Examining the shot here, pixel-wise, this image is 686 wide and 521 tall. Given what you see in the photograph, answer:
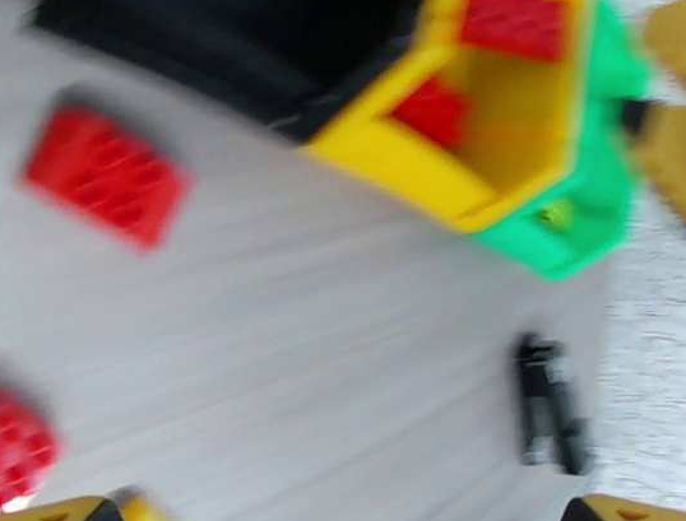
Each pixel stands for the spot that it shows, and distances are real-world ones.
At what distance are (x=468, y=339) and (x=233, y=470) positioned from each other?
7.29 inches

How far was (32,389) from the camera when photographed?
0.177 metres

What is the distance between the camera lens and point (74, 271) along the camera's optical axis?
0.185 metres

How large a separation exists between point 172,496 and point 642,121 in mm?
276

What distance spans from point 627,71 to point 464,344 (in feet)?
0.783

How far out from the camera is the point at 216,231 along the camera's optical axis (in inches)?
8.78

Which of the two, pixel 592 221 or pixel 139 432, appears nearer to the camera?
pixel 139 432

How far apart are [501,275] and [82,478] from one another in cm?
30.0

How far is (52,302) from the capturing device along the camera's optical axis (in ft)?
0.591

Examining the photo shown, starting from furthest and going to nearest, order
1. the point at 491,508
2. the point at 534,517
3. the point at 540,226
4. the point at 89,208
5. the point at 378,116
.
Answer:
the point at 534,517, the point at 491,508, the point at 540,226, the point at 378,116, the point at 89,208

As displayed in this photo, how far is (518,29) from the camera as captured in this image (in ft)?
0.804

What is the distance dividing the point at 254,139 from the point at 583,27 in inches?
7.84

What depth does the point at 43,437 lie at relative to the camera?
165mm

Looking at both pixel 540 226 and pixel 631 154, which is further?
pixel 540 226

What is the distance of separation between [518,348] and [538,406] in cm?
6.1

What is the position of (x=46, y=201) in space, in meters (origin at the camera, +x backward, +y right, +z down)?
(-0.174, -0.108, -0.023)

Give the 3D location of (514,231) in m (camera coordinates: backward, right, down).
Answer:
(-0.294, 0.097, -0.017)

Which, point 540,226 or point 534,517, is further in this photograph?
point 534,517

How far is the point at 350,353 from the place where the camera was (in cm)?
28.6

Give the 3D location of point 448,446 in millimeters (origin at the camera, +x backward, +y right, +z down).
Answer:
(-365, 77, 133)

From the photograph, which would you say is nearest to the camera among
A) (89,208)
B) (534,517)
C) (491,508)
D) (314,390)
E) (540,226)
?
(89,208)

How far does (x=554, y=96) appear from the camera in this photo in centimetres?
26.3

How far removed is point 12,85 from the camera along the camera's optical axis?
0.157 meters
